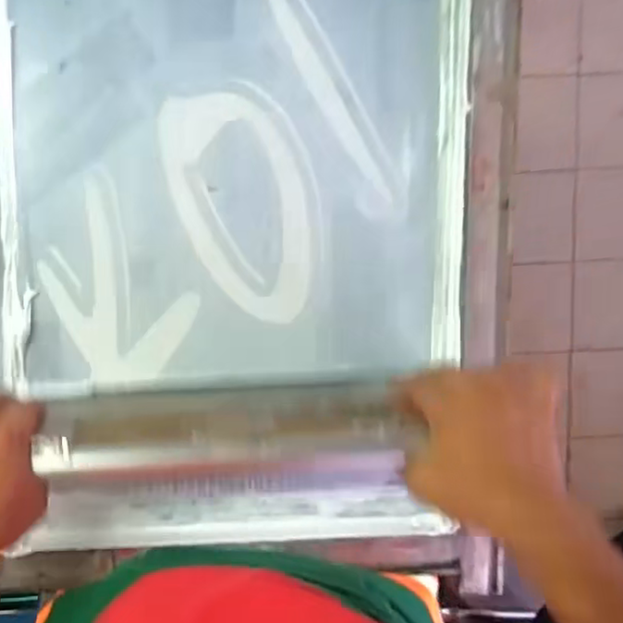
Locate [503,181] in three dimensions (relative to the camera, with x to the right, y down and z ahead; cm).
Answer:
(14.8, -10.2, 56.8)

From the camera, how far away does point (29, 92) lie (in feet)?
1.625

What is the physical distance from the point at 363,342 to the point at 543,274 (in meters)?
1.188

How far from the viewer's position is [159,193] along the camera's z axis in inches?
20.78

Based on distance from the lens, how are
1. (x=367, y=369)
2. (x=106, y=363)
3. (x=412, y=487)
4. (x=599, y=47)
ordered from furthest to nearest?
(x=599, y=47) > (x=367, y=369) > (x=106, y=363) > (x=412, y=487)

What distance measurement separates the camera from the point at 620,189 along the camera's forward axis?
1627 millimetres

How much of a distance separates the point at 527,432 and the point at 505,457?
2.3 centimetres

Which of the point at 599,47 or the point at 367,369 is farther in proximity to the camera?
the point at 599,47

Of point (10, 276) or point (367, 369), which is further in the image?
point (367, 369)

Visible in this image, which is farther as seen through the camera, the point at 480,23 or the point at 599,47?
the point at 599,47

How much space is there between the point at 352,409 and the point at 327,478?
0.121m

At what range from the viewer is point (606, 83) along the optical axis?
5.232ft

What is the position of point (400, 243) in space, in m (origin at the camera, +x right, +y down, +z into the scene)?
(0.070, -0.056, 0.579)

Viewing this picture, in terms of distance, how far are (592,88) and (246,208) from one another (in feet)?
4.240

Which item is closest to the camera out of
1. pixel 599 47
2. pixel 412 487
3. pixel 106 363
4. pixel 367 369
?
pixel 412 487

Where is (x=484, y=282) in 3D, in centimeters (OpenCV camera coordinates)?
(13.7, -2.1, 57.1)

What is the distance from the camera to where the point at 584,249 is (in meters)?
1.641

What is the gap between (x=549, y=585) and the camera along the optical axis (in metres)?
0.426

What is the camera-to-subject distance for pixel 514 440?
446 millimetres

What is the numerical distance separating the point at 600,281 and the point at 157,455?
145.1 cm

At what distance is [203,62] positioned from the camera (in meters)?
0.530

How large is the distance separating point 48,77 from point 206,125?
13.4 centimetres

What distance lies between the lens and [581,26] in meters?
1.596
